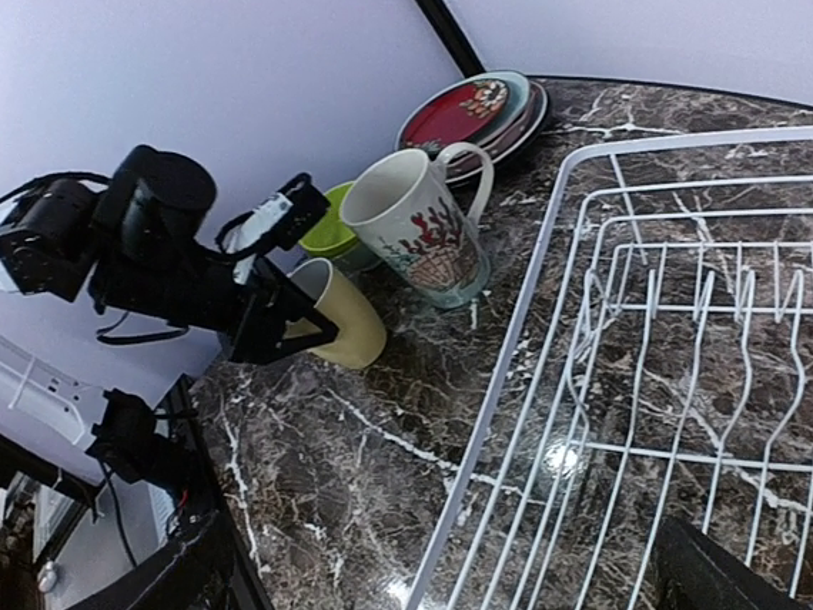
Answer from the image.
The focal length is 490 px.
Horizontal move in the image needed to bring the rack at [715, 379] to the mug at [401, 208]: left.
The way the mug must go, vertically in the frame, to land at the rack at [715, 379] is down.
